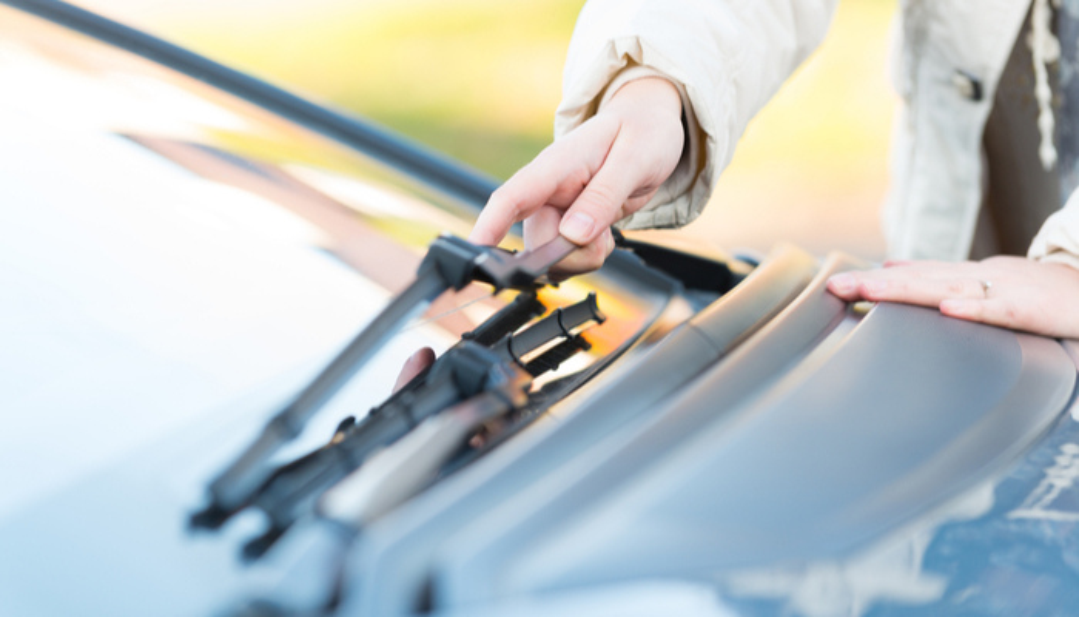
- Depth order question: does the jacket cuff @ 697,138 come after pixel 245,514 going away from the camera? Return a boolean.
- true
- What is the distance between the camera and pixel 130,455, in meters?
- 0.675 m
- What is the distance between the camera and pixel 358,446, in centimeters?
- 65.4 cm
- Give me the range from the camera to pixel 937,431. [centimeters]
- 68.9 cm
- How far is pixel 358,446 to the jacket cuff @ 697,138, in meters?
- 0.382 m
